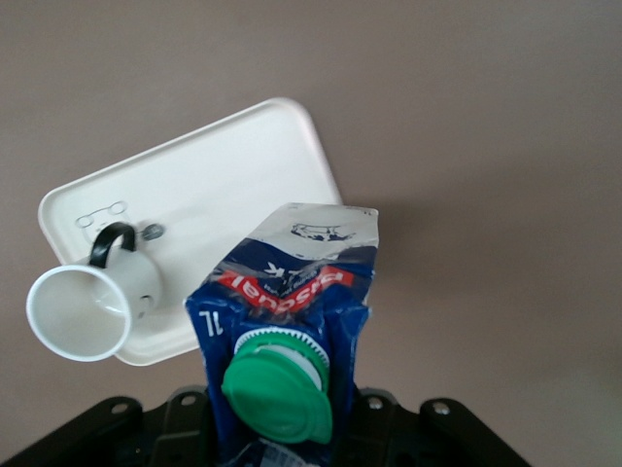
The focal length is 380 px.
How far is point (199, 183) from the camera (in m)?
0.399
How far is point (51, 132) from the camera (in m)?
0.391
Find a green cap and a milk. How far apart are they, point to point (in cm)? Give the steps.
Green cap: at (277, 384), depth: about 10.8 cm
Milk: at (293, 303), depth: about 12.0 cm
Offset across the image: about 2.2 cm
Depth offset = 12.0 - 10.8 = 1.2 cm
Straight-line distance = sqrt(offset across the image^2 + depth offset^2) = sqrt(2.2^2 + 1.2^2) = 2.5 cm
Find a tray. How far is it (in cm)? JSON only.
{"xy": [215, 175], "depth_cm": 39.7}
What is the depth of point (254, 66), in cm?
37.4
